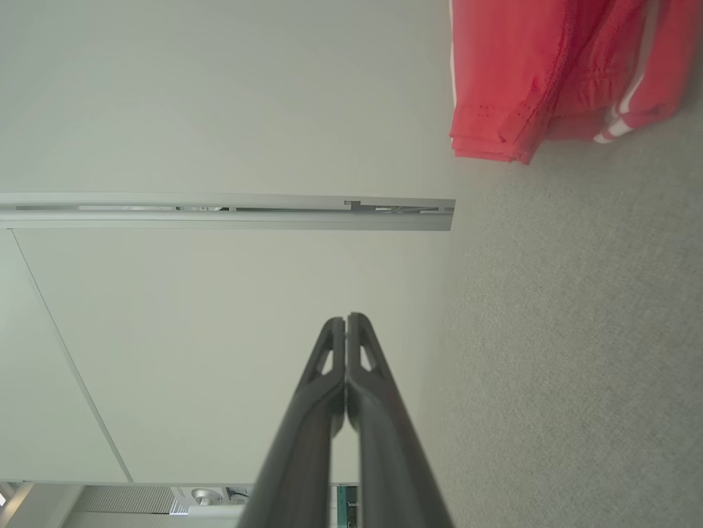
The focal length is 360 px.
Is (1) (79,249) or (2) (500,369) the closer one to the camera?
(2) (500,369)

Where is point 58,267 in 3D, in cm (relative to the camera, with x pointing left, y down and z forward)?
(52.4, 0.6, 62.1)

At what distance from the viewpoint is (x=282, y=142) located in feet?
1.749

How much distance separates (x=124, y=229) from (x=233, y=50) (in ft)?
1.118

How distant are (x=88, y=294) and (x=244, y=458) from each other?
0.544 meters

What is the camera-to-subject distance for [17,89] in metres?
0.481

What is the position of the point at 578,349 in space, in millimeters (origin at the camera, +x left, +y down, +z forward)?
(-136, 51, 219)

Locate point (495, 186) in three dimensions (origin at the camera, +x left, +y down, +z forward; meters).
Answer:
(-0.130, -0.070, 0.331)

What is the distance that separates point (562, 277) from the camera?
0.234 meters

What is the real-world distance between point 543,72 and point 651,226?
0.292 ft

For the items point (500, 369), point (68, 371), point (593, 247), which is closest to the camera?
point (593, 247)

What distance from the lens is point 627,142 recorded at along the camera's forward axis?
18.3cm

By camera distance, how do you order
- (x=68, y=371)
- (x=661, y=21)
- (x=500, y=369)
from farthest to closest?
(x=68, y=371), (x=500, y=369), (x=661, y=21)

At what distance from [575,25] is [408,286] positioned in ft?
1.721

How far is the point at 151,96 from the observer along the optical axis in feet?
1.624

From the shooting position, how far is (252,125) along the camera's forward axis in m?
0.519

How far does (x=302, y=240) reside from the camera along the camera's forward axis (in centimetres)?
60.9

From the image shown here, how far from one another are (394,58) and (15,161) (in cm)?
59.5

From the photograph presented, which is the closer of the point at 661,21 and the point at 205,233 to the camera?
the point at 661,21

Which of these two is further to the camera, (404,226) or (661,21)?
(404,226)

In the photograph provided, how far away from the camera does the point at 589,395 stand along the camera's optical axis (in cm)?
20.9

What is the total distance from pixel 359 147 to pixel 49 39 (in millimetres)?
446

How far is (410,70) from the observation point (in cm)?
49.9
